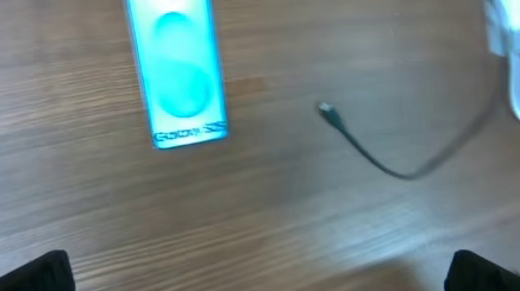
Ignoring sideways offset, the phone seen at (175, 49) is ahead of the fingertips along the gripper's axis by 0.27 meters.
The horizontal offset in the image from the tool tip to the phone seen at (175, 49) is 0.08 meters to the left.
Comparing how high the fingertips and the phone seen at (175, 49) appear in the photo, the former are lower.
